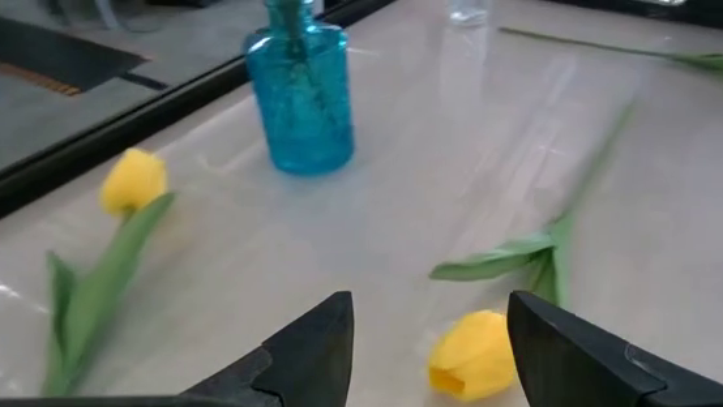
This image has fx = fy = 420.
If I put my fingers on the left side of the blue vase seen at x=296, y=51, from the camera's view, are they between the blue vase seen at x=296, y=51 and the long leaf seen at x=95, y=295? Yes
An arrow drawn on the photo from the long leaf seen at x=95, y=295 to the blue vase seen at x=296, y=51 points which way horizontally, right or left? Right
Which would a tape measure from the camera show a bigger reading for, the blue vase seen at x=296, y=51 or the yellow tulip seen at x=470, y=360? The blue vase
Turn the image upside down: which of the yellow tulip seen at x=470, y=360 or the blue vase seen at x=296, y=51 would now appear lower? The blue vase
